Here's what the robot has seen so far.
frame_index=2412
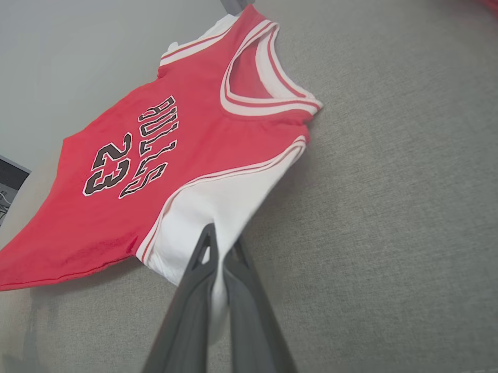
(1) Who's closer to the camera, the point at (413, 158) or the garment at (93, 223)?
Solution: The point at (413, 158).
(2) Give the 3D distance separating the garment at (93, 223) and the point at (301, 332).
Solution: 23.6 cm.
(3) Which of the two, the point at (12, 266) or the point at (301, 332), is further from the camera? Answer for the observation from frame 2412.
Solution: The point at (12, 266).
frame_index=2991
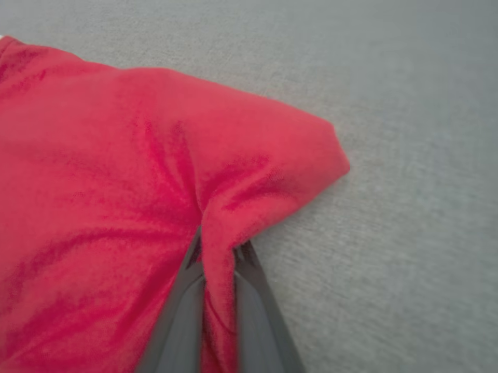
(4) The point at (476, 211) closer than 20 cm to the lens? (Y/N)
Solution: Y.
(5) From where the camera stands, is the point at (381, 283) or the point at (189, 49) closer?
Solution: The point at (381, 283).
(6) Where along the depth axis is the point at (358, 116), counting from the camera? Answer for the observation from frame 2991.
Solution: 13.1 cm.
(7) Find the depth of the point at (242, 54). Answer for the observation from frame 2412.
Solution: 31.2 cm.
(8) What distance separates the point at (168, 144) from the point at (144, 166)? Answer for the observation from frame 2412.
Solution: 3.9 cm.
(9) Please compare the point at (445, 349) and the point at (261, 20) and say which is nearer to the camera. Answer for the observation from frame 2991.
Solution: The point at (445, 349).
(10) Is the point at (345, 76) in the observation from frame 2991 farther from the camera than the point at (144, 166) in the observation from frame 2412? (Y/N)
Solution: N.
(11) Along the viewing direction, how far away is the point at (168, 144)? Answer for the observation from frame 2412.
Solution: 28.8 cm.
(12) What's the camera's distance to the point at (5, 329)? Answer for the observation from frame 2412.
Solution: 28.1 cm.
